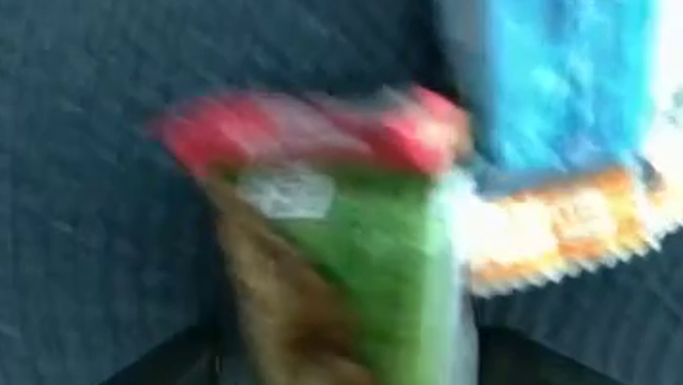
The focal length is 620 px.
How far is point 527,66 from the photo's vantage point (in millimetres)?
81

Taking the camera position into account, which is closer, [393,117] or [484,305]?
[393,117]

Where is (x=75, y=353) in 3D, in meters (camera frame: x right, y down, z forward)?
(-0.050, 0.030, 0.111)

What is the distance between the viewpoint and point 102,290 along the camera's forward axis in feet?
0.348

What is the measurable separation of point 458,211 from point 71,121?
6.0 cm

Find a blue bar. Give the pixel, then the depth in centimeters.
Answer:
[576, 50], 8.1 centimeters

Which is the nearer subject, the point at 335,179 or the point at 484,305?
the point at 335,179

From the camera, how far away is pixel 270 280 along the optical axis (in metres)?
0.083

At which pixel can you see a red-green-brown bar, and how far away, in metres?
(347,320), 0.083 metres

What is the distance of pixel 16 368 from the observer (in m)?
0.111

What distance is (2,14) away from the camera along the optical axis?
8.7cm

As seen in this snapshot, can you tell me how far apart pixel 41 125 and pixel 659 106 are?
0.089 m

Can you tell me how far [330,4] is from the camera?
0.302ft

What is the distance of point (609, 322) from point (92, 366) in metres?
0.097

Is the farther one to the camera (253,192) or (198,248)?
(198,248)

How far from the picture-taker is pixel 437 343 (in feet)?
0.278

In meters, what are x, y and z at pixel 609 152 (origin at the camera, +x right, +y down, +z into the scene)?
(0.036, -0.005, 0.086)

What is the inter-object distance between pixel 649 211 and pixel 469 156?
0.029m

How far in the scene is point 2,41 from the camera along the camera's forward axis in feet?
0.291
